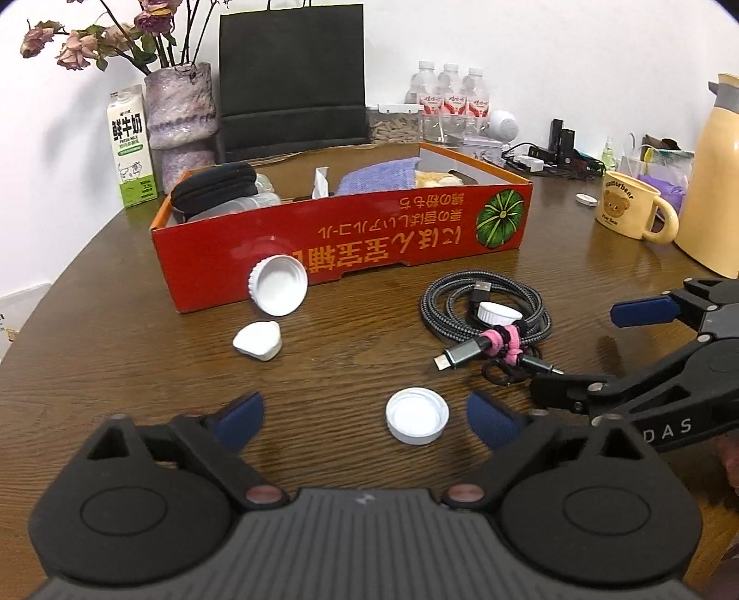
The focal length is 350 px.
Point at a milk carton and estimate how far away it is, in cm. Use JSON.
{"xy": [131, 148], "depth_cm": 46.7}
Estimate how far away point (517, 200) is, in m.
0.286
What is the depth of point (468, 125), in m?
0.647
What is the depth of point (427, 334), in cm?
21.9
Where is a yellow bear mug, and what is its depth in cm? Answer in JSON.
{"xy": [628, 210], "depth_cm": 36.0}
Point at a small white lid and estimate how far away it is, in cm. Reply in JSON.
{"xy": [257, 340], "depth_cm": 19.5}
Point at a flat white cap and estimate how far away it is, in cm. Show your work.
Pixel: (418, 415)
Endpoints: (385, 416), (449, 416)
Size in the image = 449 − 385 = 64 px
Physical size ≈ 3.0 cm
Depth = focal length × physical size / size in the image = 350 × 3.0 / 64 = 16.4 cm
